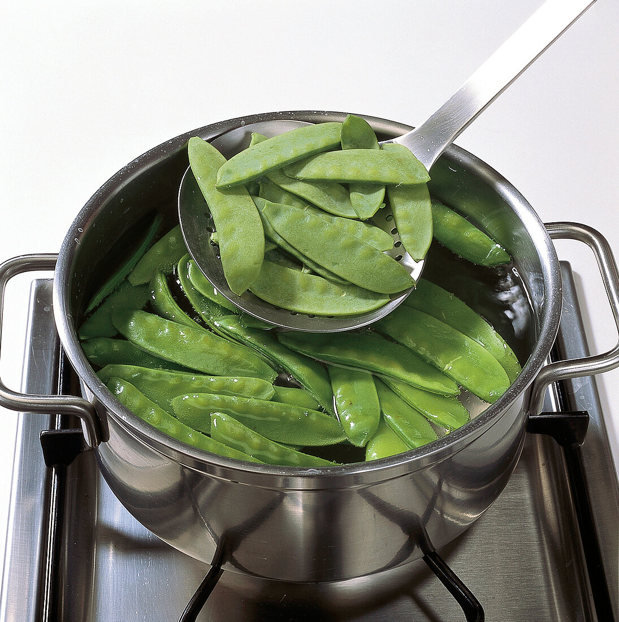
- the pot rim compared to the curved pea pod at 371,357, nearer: The pot rim.
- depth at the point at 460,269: 58.9 centimeters.
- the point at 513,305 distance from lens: 57.0 centimeters.
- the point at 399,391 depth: 53.6 centimeters.
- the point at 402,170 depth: 53.6 centimeters.
